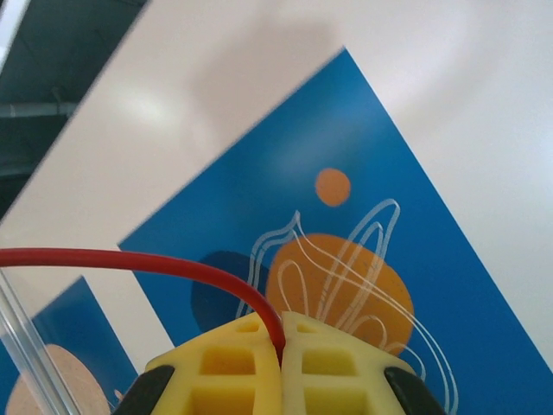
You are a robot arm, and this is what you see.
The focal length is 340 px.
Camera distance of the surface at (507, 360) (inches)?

11.2in.

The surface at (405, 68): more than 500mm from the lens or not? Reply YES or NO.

NO.

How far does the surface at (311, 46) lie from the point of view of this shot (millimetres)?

301mm.

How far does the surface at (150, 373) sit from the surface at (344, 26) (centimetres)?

29.9cm.

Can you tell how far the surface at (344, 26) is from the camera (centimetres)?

28.4cm.

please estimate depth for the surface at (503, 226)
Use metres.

0.262m.

